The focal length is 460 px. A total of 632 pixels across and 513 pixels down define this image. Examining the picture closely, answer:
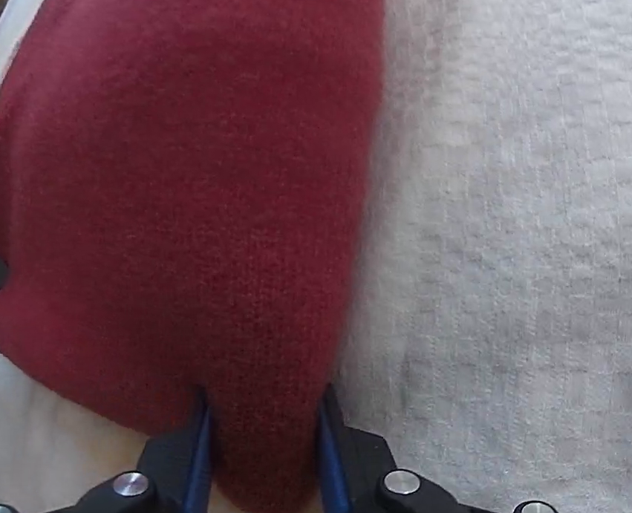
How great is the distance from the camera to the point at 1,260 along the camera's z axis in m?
0.20

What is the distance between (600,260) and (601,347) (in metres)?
0.02

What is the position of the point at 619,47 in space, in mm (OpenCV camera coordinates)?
(79, -54, 89)

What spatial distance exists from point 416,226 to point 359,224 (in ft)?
0.05

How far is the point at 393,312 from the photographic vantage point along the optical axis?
0.11 meters

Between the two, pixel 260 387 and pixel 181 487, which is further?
pixel 260 387

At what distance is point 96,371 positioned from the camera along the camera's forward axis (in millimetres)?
145

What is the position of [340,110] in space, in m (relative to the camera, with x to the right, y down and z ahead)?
(0.007, -0.038, 0.113)

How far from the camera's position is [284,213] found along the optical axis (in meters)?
0.11

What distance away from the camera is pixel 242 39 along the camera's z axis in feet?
0.36

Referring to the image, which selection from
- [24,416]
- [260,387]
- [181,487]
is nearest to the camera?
[181,487]

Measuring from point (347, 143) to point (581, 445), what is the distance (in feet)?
0.29

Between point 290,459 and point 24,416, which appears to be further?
point 24,416

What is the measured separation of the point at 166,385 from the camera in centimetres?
12.6

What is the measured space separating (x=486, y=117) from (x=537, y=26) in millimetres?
34

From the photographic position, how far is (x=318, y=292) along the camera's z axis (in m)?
0.11

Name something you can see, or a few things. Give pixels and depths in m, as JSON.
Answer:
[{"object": "white bedspread", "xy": [598, 220], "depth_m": 0.086}]

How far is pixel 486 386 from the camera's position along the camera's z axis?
0.09 metres
